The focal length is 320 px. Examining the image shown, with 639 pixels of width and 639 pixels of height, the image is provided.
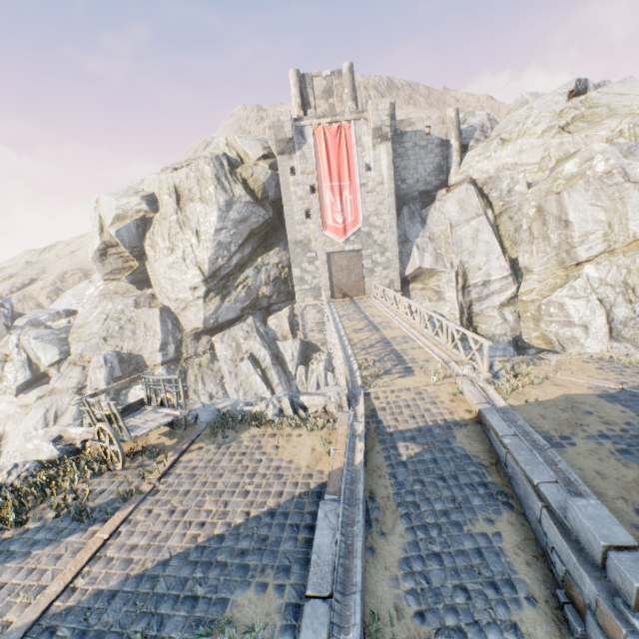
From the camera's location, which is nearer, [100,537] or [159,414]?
[100,537]

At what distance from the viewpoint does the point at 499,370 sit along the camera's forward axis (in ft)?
32.4

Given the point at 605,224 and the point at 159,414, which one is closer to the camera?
the point at 159,414

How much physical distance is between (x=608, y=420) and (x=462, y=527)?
4440 millimetres

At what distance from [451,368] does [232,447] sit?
731 cm

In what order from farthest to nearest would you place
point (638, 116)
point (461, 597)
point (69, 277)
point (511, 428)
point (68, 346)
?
point (69, 277)
point (68, 346)
point (638, 116)
point (511, 428)
point (461, 597)

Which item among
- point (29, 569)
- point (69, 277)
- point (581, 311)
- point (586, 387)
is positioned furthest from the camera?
point (69, 277)

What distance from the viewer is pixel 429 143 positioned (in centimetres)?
2786

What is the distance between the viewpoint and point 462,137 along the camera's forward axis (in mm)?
28609

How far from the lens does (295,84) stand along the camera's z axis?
28156 mm

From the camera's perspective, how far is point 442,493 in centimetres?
655

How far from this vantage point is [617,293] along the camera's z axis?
18594mm

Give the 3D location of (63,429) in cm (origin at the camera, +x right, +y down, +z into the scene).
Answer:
(-694, 299, 866)

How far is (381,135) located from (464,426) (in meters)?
23.7

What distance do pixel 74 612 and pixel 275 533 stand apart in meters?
2.89

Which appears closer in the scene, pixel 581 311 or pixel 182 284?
pixel 581 311

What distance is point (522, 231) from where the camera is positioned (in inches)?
964

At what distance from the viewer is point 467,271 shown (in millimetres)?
25625

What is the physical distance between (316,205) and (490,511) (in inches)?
941

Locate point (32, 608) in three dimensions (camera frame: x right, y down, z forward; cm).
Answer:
(-410, 413, 456)

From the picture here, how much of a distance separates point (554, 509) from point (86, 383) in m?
29.9

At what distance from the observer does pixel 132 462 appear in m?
7.83

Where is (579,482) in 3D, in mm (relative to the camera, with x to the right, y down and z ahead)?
(4525, 2840, 5559)
